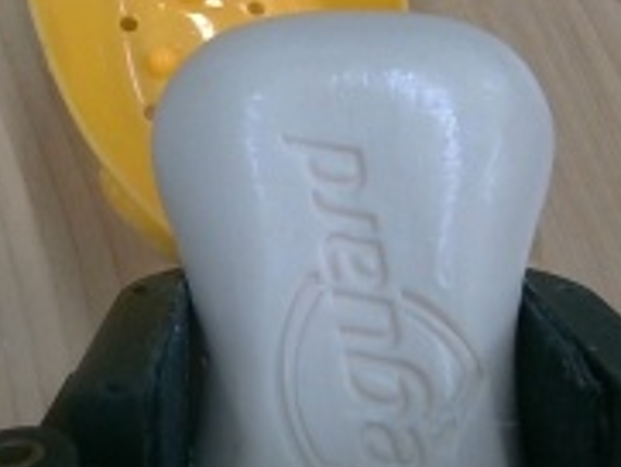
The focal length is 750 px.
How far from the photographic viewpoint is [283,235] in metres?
0.08

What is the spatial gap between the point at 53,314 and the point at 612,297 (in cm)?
15.3

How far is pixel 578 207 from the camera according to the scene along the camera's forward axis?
22.0 centimetres

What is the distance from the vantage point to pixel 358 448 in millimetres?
76

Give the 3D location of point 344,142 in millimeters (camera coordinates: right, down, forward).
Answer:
(4, -9, 79)

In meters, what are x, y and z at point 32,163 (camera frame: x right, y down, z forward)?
(-0.073, -0.018, 0.195)

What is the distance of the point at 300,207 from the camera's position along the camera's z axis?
0.08 m

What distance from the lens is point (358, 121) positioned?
3.14 inches

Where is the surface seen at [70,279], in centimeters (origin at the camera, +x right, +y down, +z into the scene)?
(-6.1, 1.2, 18.7)

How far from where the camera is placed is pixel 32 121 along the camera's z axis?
0.20 meters

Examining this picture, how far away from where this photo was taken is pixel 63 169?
0.20m

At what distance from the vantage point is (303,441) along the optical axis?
0.08 m

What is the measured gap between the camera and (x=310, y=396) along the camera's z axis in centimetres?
7.7
